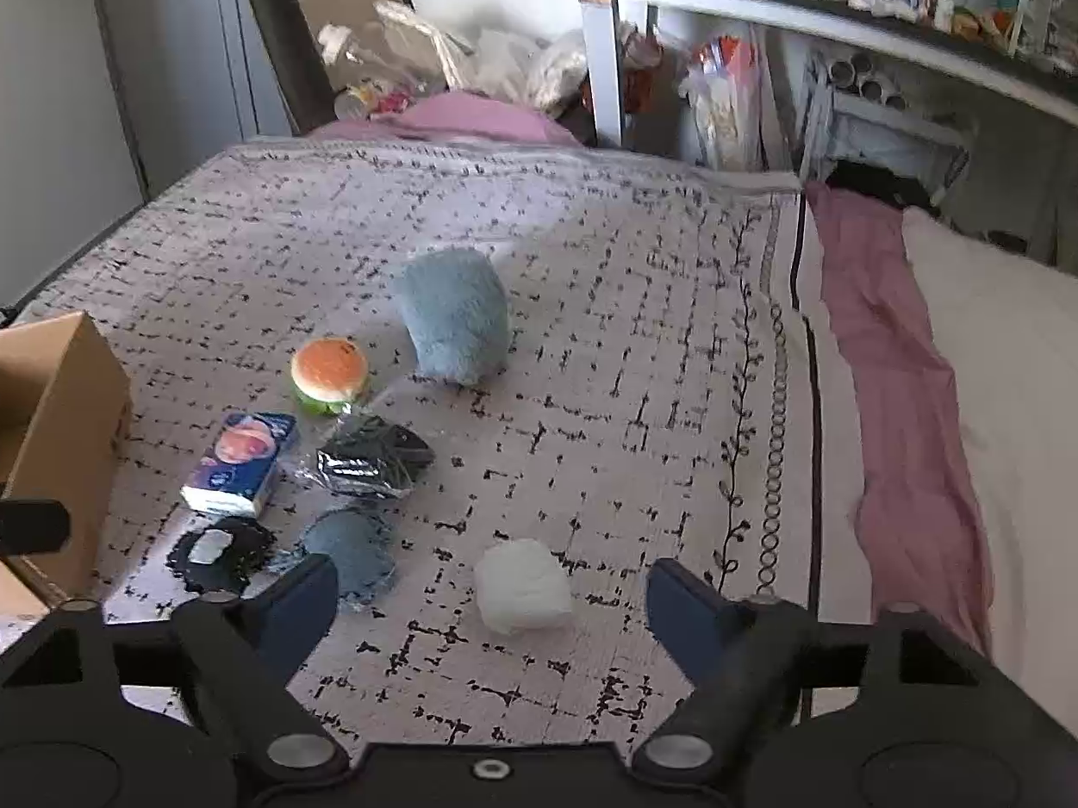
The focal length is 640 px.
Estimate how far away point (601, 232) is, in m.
0.58
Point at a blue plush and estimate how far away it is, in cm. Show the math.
Pixel: (451, 295)
Edges: (435, 252), (479, 381)
Span in pixels = sqrt((479 - 435)^2 + (381 - 252)^2) = 136 px
Physical span: about 8.8 cm
Depth = focal length * physical span / span in pixels = 640 * 8.8 / 136 = 41.4 cm
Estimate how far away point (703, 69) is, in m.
0.91
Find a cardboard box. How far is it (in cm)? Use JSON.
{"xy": [10, 389], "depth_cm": 41.1}
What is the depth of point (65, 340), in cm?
39.2
